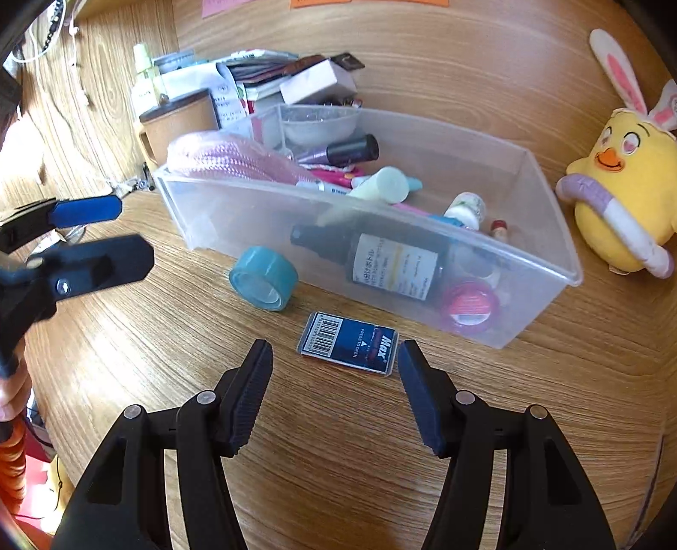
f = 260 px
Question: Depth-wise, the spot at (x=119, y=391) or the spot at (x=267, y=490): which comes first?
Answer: The spot at (x=267, y=490).

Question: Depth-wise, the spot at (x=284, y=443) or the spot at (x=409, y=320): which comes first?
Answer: The spot at (x=284, y=443).

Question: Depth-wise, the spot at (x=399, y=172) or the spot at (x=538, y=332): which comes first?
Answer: The spot at (x=399, y=172).

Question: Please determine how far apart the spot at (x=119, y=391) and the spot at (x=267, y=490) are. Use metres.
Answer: 0.118 meters.

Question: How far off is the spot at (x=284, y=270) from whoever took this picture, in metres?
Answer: 0.143 meters.

